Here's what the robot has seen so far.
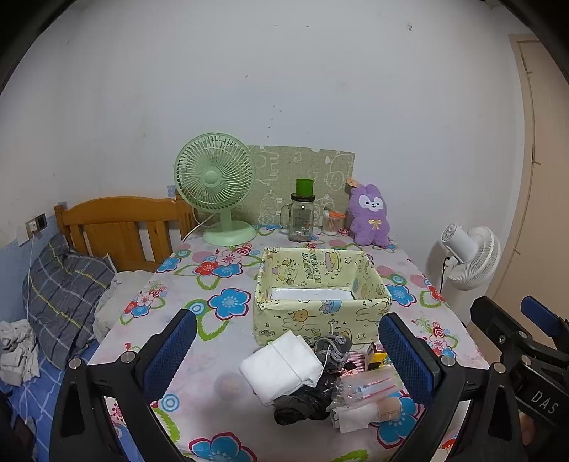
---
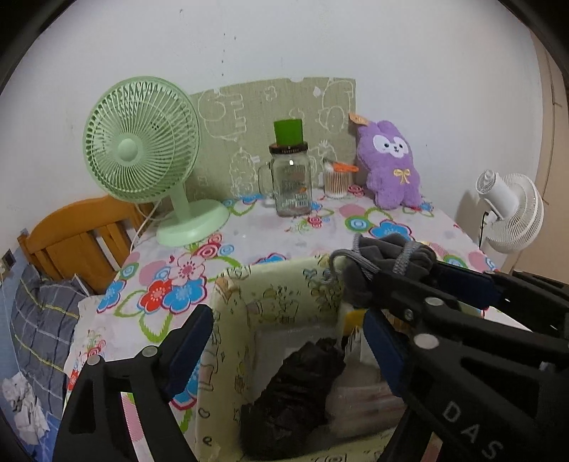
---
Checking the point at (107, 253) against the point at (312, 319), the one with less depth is the point at (312, 319).
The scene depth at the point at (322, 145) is 485 millimetres.
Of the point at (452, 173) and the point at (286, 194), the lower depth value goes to the point at (286, 194).
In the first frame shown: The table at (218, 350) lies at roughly 305 millimetres from the camera.
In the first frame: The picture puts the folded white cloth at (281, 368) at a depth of 236 millimetres.
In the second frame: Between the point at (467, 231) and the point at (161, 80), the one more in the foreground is the point at (161, 80).
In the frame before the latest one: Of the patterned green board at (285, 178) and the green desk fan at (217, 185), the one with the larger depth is the patterned green board.
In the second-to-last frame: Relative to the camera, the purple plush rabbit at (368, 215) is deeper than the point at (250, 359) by 410 millimetres.
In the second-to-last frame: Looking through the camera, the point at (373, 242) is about 668 millimetres away.
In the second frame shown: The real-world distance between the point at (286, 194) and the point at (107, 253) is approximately 670 millimetres.
